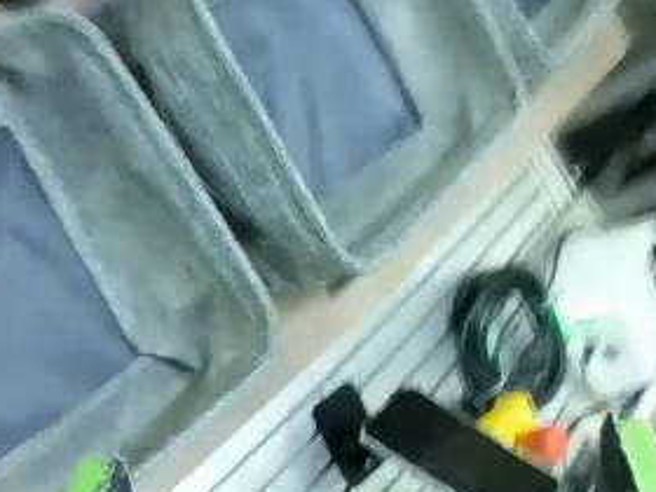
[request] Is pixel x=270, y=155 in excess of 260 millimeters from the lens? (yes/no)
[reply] yes
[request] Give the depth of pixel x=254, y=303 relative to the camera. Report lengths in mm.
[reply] 447 millimeters or so.
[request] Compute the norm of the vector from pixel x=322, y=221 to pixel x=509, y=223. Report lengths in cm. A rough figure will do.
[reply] Approximately 56 centimeters.
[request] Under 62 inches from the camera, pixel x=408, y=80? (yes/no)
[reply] yes
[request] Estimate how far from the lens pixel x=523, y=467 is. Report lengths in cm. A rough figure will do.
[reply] Its depth is about 67 centimeters.
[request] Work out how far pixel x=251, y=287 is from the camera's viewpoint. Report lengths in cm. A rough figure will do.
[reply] 44 centimeters from the camera.
